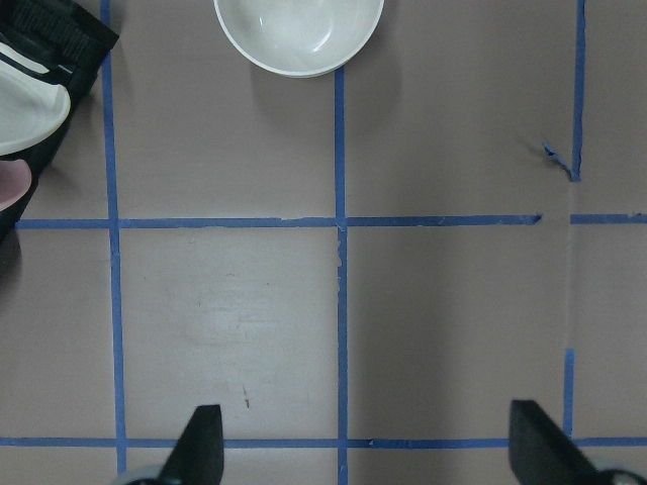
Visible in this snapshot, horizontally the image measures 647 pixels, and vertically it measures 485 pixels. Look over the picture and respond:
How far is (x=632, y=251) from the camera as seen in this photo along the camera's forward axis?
485mm

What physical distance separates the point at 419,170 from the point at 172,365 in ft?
1.09

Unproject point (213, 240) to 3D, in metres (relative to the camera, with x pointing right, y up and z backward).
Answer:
(-0.120, 0.001, -0.492)

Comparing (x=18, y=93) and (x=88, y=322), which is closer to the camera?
(x=18, y=93)

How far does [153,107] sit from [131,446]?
365 millimetres

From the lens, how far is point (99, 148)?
487mm

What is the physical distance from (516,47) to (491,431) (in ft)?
1.32

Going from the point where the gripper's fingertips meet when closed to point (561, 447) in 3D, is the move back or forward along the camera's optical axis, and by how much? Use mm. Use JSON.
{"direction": "back", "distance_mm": 44}

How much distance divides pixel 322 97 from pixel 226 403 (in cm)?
34.0

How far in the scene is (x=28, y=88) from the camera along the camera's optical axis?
17.79 inches

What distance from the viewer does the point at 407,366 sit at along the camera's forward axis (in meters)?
0.50

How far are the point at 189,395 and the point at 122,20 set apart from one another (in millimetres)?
398

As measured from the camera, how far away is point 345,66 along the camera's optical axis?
0.48 meters

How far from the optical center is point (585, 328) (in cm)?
49.1

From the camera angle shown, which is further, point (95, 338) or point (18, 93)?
point (95, 338)

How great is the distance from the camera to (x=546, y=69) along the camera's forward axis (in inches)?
18.62

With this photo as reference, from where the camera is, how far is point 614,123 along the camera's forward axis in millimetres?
476

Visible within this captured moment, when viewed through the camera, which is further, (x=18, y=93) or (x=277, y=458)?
(x=277, y=458)

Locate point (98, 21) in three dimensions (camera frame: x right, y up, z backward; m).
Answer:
(-0.228, 0.218, -0.462)

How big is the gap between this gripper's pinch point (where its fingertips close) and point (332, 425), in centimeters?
37.1

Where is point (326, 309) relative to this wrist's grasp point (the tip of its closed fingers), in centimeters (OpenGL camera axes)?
(-1.4, -1.4, -33.5)

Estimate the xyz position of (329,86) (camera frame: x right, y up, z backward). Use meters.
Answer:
(0.001, 0.159, -0.479)

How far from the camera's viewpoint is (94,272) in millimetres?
497

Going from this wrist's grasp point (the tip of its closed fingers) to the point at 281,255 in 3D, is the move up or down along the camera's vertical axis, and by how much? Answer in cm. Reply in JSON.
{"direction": "up", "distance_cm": 4.4}

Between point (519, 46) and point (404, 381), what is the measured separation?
36.5cm
